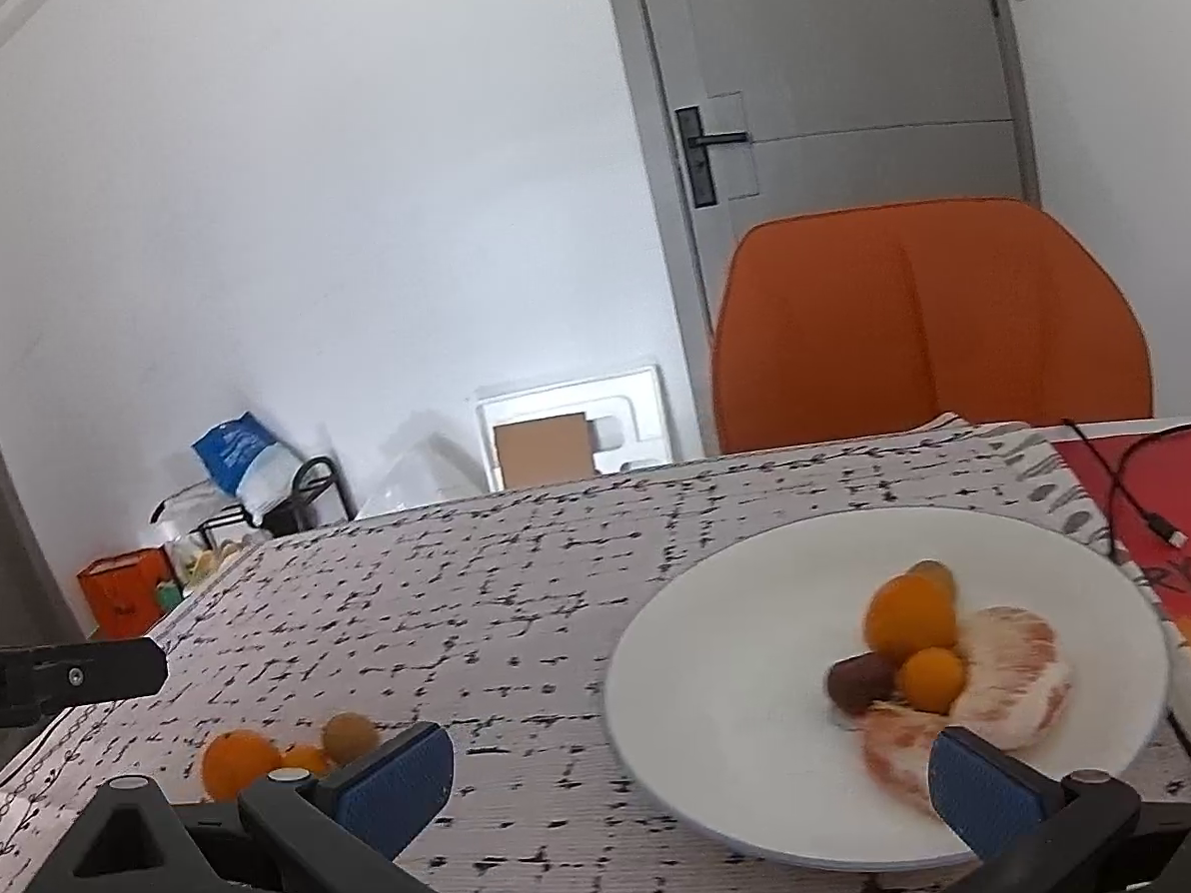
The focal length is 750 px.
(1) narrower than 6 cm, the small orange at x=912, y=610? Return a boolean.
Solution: true
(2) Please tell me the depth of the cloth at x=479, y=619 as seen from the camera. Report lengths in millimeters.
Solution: ~397 mm
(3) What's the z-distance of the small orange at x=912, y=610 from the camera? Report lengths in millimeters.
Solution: ~275 mm
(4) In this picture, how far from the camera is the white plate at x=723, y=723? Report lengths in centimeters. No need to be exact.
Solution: ~28 cm
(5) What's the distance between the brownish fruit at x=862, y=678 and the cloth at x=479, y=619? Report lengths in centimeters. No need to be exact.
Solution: ~22 cm
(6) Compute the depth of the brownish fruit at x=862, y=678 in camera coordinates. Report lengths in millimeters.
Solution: ~265 mm
